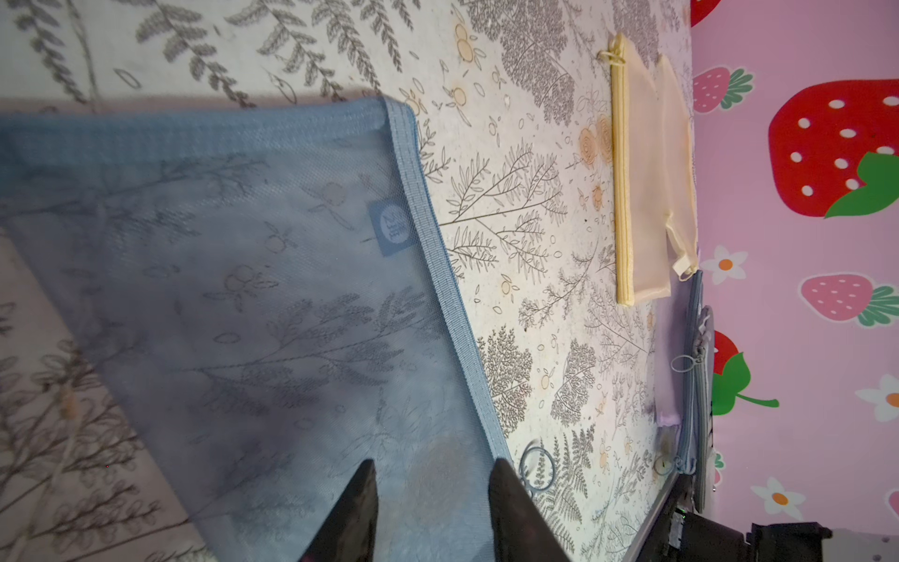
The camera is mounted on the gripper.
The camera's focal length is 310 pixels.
Input: To grab the small square blue tag at (391, 219), do I steer left or right?
Output: Left
Input: Report the distance the small square blue tag at (391, 219) lies ahead of the fingertips along the gripper's heading. A rough figure will do.
Output: 70 mm
Input: For the hand to aim right at the small square blue tag at (391, 219), up or down according to its camera?
Output: Up
